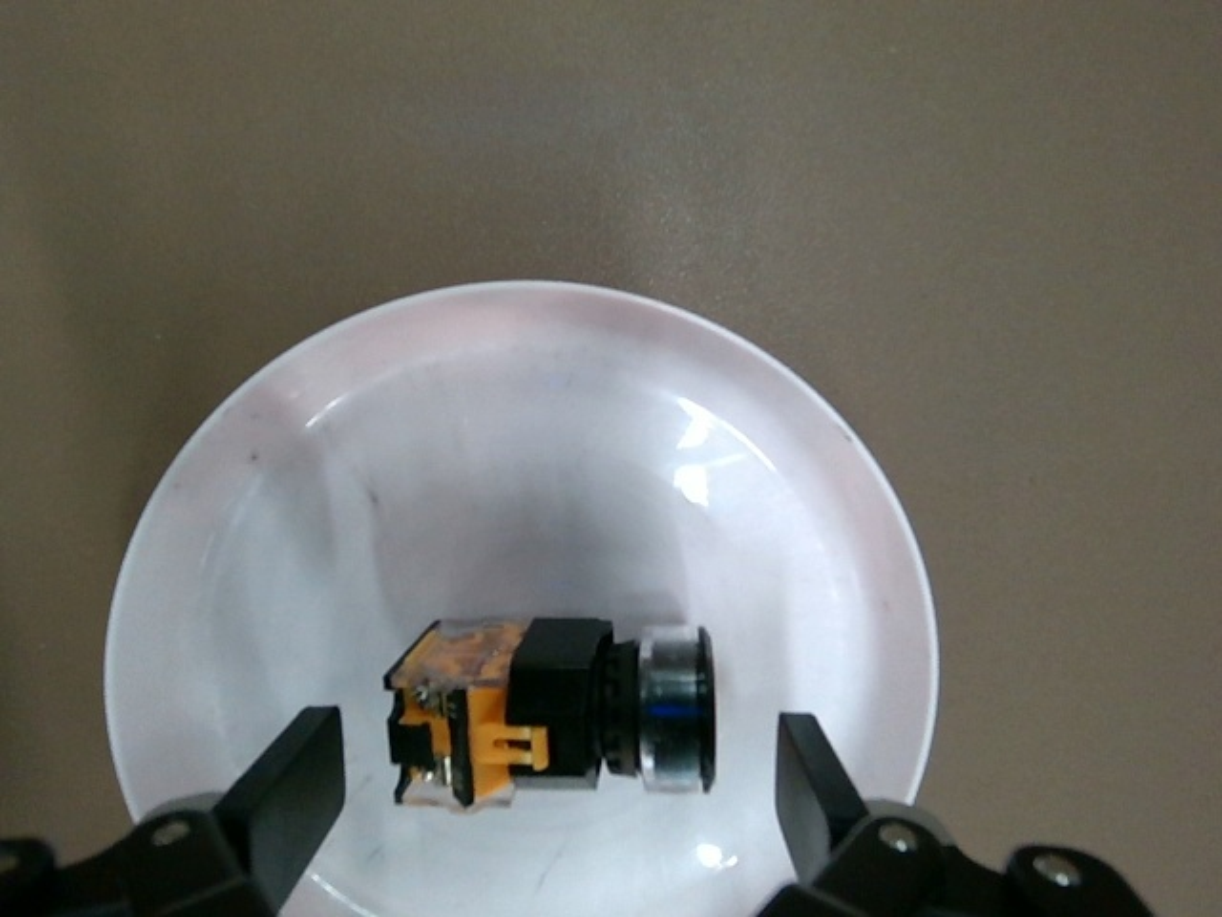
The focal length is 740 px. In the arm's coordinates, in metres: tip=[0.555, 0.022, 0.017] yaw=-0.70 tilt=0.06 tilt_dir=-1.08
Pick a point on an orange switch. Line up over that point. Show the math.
Orange switch: pixel (543, 725)
Where the gripper would land: (567, 730)
Offset right in the image: about -0.004 m
Offset up in the image: about 0.010 m
Image right, in the arm's axes = (cos(yaw), sin(yaw)) = (cos(-0.70), sin(-0.70)) = (0.765, -0.644)
Image up, in the arm's axes = (-sin(yaw), cos(yaw)) = (0.644, 0.765)
Move = offset right * image right + offset up * image up = -0.004 * (0.765, -0.644) + 0.010 * (0.644, 0.765) = (0.003, 0.010) m
Target = tip + move = (0.555, 0.022) + (0.003, 0.010) = (0.558, 0.032) m
Length of the move = sqrt(0.003^2 + 0.010^2) = 0.010 m
Lined up before the move (within 0.02 m)? 0.010 < 0.02, so yes
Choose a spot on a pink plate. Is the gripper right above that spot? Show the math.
Pink plate: pixel (497, 442)
Where the gripper would land: (567, 730)
Offset right in the image: about -0.015 m
Offset up in the image: about 0.062 m
Image right, in the arm's axes = (cos(yaw), sin(yaw)) = (cos(-0.70), sin(-0.70)) = (0.765, -0.644)
Image up, in the arm's axes = (-sin(yaw), cos(yaw)) = (0.644, 0.765)
Move = offset right * image right + offset up * image up = -0.015 * (0.765, -0.644) + 0.062 * (0.644, 0.765) = (0.028, 0.057) m
Target = tip + move = (0.555, 0.022) + (0.028, 0.057) = (0.583, 0.079) m
Length of the move = sqrt(0.028^2 + 0.057^2) = 0.064 m
Lined up (within 0.02 m)? 0.064 >= 0.02, so no
